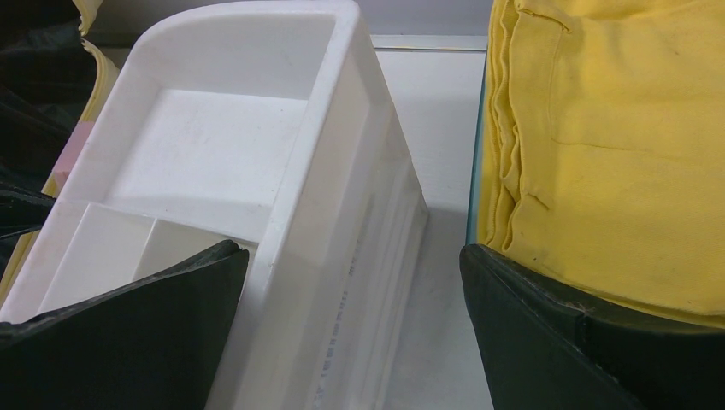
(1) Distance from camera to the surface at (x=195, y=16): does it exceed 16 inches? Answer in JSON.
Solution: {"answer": false}
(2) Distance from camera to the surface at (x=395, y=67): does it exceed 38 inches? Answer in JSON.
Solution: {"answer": false}
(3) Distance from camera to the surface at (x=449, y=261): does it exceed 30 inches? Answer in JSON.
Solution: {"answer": false}
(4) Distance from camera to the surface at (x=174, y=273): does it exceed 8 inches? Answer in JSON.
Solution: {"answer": false}
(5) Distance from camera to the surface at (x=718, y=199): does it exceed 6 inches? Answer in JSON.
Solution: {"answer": true}
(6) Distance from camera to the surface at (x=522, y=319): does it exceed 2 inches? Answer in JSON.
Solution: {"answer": true}
